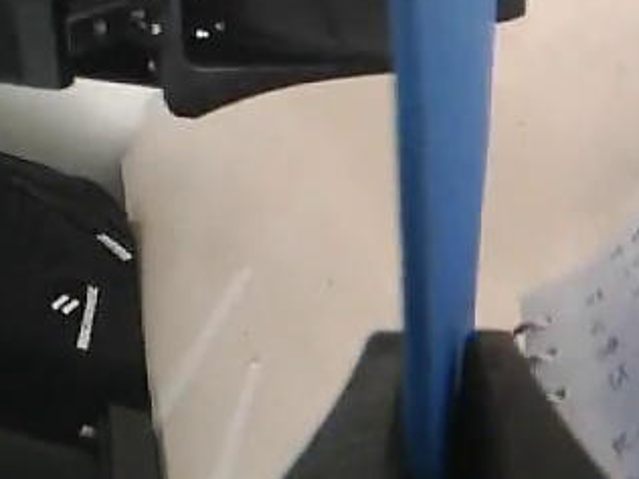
Let me know the depth of point [581, 263].
A. 88 cm
B. 19 cm
C. 32 cm
D. 53 cm
C.
Let me know the depth of point [583, 184].
A. 58 cm
B. 34 cm
C. 101 cm
D. 19 cm
B.
Depth-wise, point [286, 461] or point [168, 160]: which comes first?
A. point [168, 160]
B. point [286, 461]
B.
Guess how far point [316, 98] is from the lens.
A. 28 cm
B. 59 cm
B.
How much distance separates the camera from point [599, 188]?
A. 20 cm
B. 33 cm
B.
